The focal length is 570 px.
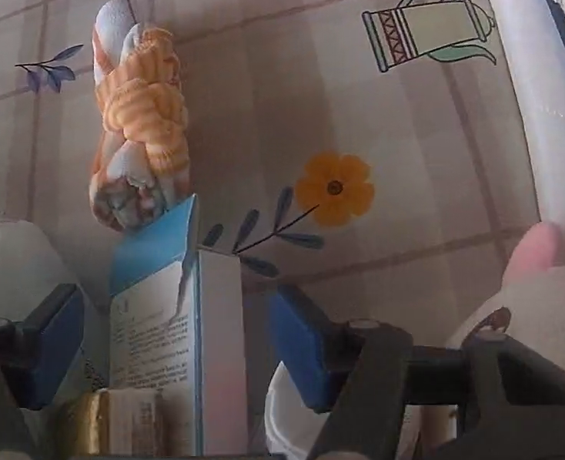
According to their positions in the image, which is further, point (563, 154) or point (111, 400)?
point (563, 154)

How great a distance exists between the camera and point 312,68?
11.54 inches

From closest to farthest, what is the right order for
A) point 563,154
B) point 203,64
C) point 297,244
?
point 563,154
point 297,244
point 203,64

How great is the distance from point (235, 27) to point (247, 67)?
0.029 meters

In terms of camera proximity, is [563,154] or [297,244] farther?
[297,244]

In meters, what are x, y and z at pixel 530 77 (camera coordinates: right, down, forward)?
(0.119, -0.067, 0.248)

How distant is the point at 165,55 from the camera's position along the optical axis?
0.912 feet

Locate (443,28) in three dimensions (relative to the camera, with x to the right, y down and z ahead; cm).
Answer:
(8.7, -10.1, 28.2)

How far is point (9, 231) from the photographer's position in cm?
24.0

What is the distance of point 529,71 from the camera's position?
248 millimetres

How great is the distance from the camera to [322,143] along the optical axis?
0.916 ft

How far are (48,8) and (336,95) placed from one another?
215 millimetres

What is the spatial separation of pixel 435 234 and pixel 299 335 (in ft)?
0.533

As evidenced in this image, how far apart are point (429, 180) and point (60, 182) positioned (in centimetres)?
19.6

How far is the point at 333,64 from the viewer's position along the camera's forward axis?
0.956 ft

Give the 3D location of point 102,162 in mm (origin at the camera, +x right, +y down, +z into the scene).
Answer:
(-86, -32, 267)

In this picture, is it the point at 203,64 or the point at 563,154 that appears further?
the point at 203,64

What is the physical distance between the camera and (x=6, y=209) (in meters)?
0.307

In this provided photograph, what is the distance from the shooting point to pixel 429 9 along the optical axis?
0.288 m

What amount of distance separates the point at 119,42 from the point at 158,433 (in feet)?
0.651

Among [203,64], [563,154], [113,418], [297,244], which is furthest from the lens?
[203,64]

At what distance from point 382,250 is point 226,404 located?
102 millimetres

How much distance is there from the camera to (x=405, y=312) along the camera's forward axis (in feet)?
0.810
